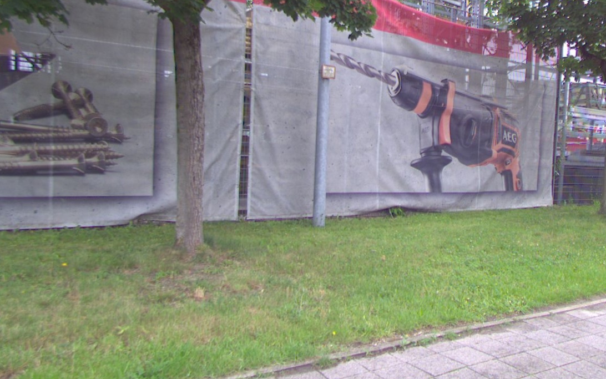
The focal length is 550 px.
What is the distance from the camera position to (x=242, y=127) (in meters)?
9.64

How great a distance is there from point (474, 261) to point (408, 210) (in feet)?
13.2

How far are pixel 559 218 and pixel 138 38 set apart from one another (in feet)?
25.4

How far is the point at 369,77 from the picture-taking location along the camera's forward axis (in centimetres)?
997

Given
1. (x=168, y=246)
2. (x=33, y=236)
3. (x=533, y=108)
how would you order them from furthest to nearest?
(x=533, y=108) > (x=33, y=236) > (x=168, y=246)

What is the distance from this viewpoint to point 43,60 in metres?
7.53

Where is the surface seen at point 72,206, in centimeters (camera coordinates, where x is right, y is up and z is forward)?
(-303, -21, 789)

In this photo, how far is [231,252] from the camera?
639 cm

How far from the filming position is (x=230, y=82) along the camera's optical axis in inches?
344

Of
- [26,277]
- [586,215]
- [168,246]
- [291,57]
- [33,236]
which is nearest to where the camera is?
[26,277]

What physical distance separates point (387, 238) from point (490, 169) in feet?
16.2

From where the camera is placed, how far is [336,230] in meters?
8.61

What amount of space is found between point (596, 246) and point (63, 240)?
23.2 feet

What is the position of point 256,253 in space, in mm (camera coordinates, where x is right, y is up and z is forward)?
(-510, -700, 6428)

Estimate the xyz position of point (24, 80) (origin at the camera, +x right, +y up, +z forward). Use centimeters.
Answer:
(-346, 132, 747)

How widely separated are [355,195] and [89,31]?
4.89 meters

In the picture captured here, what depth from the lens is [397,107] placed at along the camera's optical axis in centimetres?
1031

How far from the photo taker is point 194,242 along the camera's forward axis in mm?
6363

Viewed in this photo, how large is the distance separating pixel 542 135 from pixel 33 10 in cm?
1098

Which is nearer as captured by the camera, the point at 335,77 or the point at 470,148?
the point at 335,77

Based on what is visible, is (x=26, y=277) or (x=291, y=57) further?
(x=291, y=57)

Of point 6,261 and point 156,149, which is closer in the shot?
point 6,261

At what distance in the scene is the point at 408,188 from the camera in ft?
34.5
